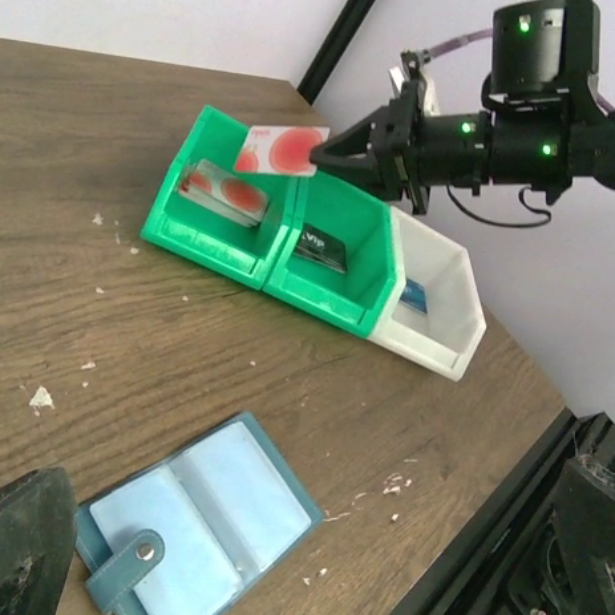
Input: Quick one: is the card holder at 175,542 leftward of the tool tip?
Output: yes
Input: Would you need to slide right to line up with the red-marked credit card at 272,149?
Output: no
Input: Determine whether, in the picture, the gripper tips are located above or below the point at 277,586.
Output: above
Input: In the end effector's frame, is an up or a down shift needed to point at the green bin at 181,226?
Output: down
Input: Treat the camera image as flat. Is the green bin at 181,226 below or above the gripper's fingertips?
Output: above
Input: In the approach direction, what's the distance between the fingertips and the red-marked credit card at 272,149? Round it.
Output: ~43 cm
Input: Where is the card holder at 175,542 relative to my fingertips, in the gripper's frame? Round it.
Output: 9 cm left, 20 cm down, 16 cm forward
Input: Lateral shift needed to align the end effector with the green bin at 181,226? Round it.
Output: 12 cm left
